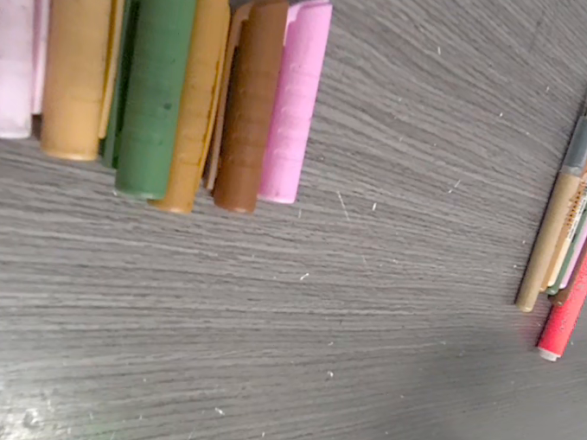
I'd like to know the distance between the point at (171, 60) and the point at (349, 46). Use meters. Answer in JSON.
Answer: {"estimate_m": 0.085}
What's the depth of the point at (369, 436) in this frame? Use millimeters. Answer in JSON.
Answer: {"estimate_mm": 291}
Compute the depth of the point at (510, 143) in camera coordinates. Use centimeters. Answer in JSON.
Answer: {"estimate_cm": 31.1}
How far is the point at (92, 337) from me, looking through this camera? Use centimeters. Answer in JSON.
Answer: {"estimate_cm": 16.3}
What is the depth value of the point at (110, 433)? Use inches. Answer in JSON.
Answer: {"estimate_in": 6.9}
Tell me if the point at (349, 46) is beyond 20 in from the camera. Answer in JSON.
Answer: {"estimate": false}
